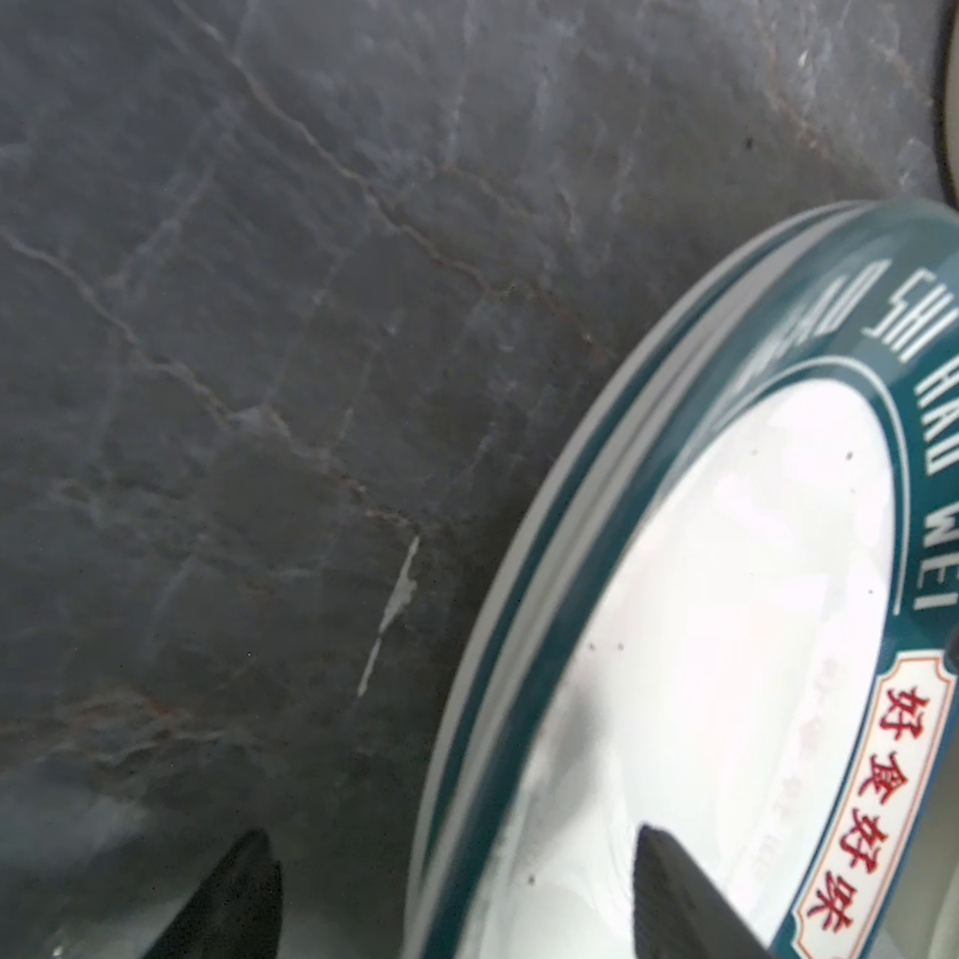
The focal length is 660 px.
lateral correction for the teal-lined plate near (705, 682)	right
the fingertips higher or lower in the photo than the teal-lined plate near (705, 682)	lower
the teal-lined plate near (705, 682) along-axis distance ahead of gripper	46 mm
